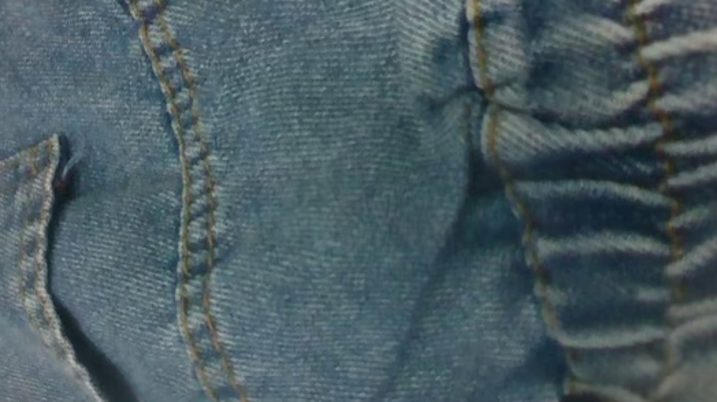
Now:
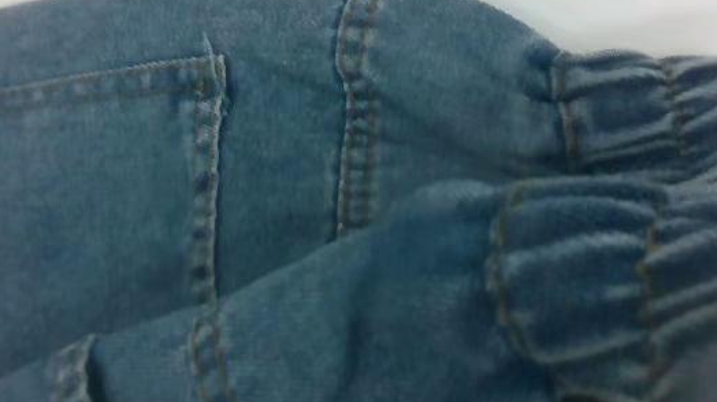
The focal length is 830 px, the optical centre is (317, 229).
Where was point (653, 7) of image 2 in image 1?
out of view
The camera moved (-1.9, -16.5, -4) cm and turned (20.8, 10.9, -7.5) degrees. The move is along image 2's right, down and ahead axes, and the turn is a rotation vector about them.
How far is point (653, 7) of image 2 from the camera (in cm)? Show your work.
Same point in image 1: out of view, so can't triangulate
Estimated depth ≈ 25.0 cm
